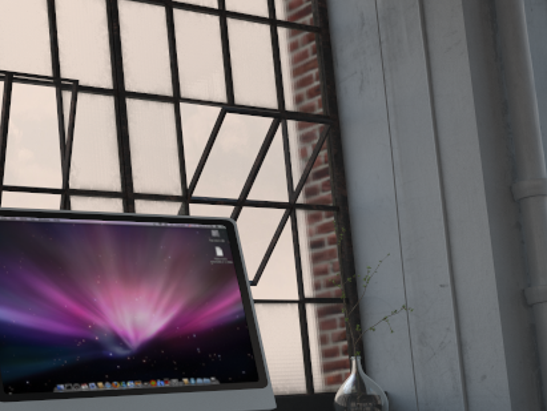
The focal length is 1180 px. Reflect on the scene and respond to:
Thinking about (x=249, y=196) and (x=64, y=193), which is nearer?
(x=64, y=193)

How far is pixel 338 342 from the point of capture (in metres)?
5.61

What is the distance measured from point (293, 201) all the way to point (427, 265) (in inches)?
27.2

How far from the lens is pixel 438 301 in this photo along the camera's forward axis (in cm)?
532

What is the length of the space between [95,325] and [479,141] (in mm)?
3032

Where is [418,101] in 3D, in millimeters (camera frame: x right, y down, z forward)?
(648, -463, 5489)

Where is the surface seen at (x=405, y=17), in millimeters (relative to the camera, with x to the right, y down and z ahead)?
(594, -852, 5584)

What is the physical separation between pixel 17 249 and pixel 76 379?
12.0 inches

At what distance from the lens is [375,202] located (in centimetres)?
566

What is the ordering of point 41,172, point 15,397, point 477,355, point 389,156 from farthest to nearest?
point 389,156 > point 477,355 > point 41,172 > point 15,397

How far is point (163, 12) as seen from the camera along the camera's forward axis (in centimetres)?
535

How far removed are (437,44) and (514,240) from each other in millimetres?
940

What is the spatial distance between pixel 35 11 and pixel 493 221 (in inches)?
83.7

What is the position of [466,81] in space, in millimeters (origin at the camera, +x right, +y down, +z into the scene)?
(827, -528, 5281)

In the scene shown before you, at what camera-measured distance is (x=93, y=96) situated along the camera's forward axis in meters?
5.01

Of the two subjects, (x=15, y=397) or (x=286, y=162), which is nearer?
(x=15, y=397)

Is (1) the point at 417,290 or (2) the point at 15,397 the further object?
(1) the point at 417,290

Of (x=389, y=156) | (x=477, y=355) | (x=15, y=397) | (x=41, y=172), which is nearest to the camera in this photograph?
(x=15, y=397)

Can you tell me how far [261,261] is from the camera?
18.7 ft

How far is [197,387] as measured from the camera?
2598mm

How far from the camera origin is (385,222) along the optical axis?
220 inches

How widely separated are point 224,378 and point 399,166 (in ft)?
9.94

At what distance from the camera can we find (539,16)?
18.6 feet
